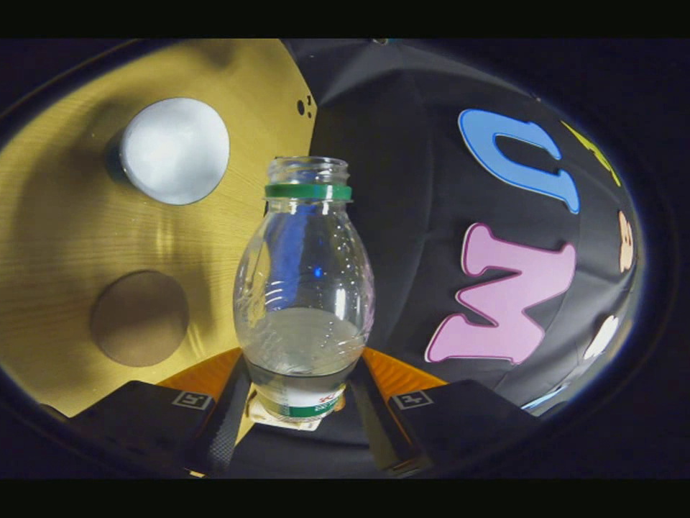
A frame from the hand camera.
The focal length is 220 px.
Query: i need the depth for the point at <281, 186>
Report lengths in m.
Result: Approximately 0.084 m.
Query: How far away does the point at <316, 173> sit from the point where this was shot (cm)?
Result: Approximately 8.7 cm.
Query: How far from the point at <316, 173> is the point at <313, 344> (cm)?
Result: Approximately 8.5 cm.
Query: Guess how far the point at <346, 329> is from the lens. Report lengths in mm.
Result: Approximately 94 mm.
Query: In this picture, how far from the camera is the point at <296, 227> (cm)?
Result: Approximately 8.8 cm.
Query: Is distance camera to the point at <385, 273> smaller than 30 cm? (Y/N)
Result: N.
